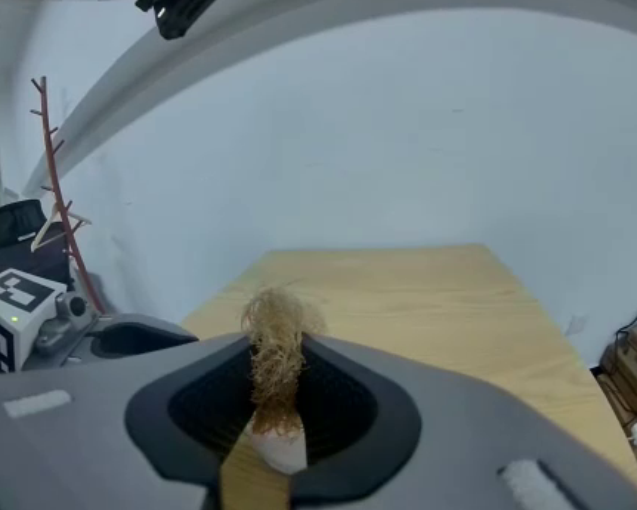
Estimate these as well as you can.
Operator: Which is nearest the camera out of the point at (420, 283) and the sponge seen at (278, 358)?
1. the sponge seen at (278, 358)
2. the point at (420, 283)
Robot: 1
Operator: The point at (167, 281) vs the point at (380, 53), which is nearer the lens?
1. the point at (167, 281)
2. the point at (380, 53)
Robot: 2
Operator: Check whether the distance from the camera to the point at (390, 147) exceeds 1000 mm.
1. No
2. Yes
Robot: 1
